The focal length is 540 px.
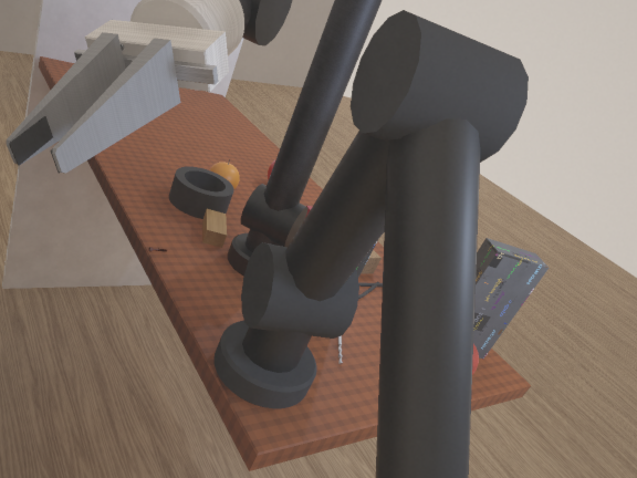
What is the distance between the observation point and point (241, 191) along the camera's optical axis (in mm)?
1100

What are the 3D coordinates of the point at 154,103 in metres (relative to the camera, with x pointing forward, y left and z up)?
(0.337, 0.104, 0.086)

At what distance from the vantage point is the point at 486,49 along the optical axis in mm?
421

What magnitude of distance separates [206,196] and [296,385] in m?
0.423

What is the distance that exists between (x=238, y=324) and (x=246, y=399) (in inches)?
3.91

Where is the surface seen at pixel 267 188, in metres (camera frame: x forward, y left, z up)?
(0.796, 0.077, 0.074)

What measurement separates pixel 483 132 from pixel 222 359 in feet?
1.216

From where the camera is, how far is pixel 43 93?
138.9 centimetres

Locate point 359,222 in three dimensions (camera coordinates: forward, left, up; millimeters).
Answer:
(490, -37, 14)

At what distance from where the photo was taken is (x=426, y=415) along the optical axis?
403 millimetres

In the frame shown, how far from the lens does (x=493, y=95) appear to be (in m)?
0.412

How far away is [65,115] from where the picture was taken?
31.0cm

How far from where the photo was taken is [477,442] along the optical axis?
76.27 inches

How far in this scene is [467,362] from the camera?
416mm

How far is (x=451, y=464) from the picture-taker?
40.5cm

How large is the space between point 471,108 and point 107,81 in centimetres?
25.7
